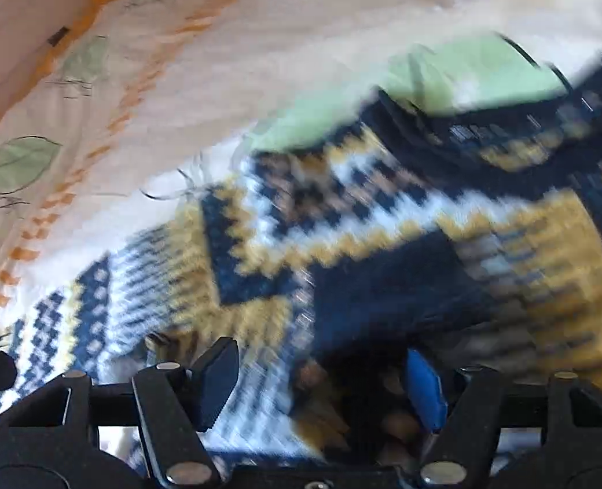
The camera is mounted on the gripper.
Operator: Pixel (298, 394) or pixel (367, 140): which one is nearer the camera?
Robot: pixel (298, 394)
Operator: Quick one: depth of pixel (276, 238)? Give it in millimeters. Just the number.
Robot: 249
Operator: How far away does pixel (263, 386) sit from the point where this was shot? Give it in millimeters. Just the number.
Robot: 185
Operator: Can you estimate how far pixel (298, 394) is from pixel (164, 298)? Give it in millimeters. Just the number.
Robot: 124
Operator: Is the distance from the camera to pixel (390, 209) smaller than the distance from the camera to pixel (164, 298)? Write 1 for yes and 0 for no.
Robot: 1
